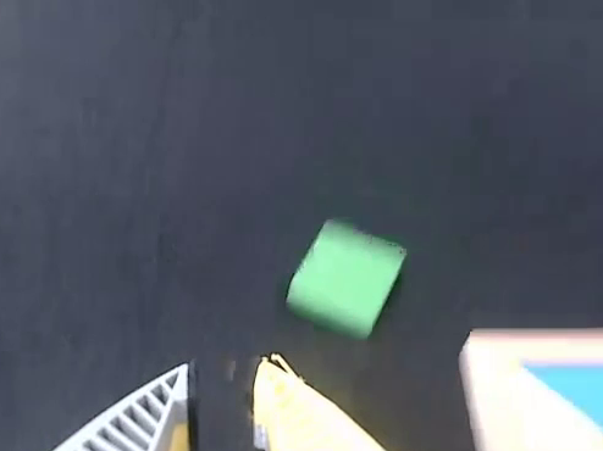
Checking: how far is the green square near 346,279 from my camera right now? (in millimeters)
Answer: Roughly 216 mm.
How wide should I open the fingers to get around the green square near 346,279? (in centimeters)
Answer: Roughly 3.6 cm.
